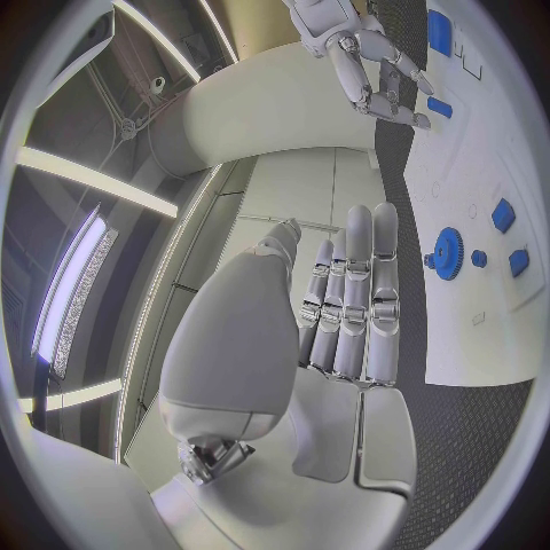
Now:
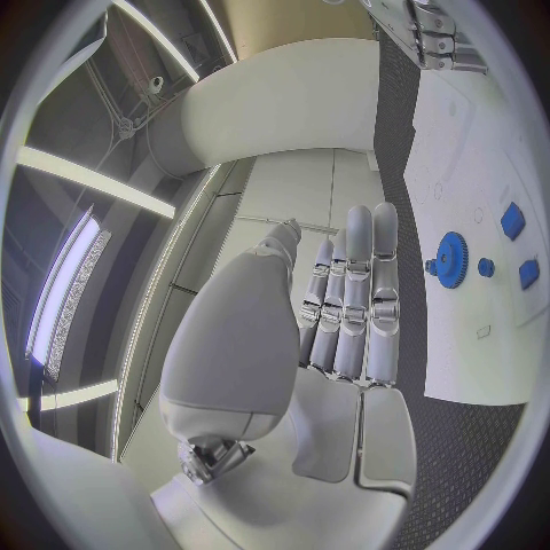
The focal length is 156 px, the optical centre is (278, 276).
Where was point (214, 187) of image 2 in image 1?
[216, 186]
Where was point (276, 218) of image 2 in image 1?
[279, 216]
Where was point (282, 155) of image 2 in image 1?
[283, 154]
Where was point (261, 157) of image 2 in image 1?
[263, 156]
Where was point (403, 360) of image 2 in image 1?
[404, 351]
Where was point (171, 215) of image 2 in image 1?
[173, 215]
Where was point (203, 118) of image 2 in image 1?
[205, 118]
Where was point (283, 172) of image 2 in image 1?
[285, 171]
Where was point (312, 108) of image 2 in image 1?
[313, 107]
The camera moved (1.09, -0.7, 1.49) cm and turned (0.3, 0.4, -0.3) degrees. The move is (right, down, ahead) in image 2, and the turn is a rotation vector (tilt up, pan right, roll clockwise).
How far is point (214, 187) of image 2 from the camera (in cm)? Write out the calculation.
Same point in image 1: (216, 186)
Lens distortion: too large to triangulate
Estimated depth: about 210.6 cm
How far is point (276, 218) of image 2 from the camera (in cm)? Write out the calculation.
Same point in image 1: (279, 216)
Lens distortion: too large to triangulate
Estimated depth: about 126.8 cm
